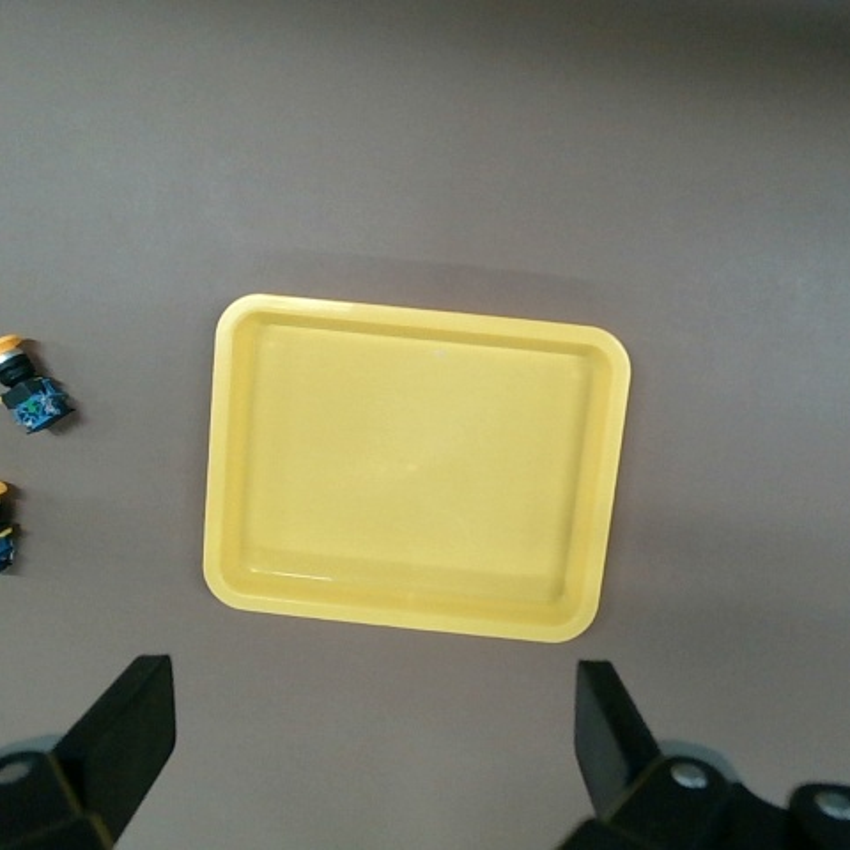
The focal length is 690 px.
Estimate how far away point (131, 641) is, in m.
0.62
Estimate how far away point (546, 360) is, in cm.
57.2
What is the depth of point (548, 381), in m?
0.57
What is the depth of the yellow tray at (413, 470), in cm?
56.9
